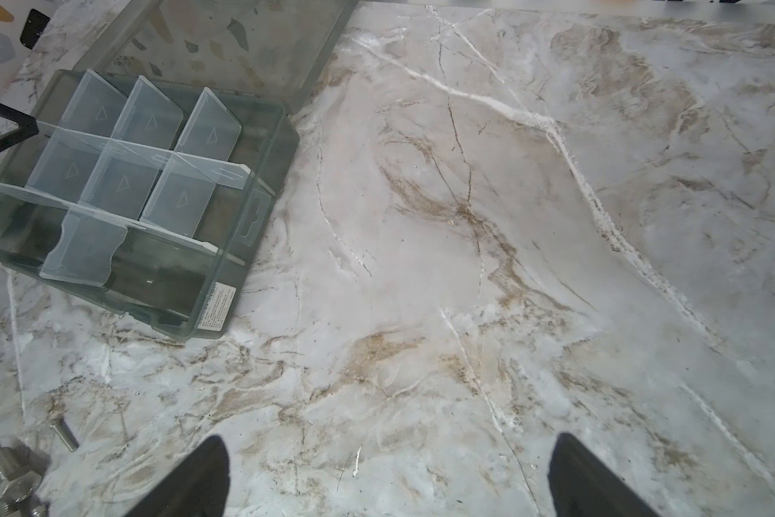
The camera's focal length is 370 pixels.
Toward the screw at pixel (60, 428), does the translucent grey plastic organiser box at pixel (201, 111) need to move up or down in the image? down
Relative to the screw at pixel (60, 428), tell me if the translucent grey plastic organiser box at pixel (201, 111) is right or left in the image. right
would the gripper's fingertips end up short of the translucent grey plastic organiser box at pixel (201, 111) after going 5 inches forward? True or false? True.
